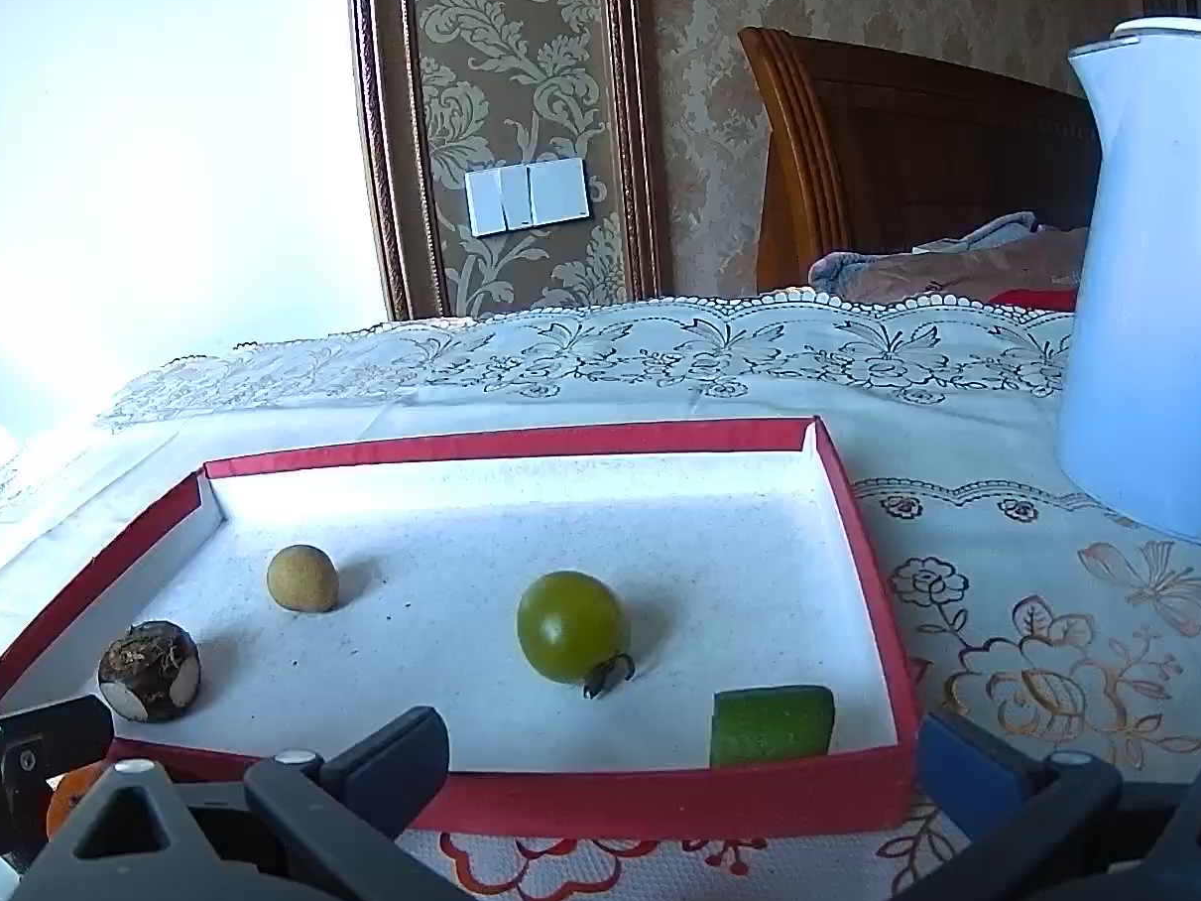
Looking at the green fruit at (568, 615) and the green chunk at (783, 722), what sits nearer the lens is the green chunk.
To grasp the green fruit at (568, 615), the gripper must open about 3.3cm.
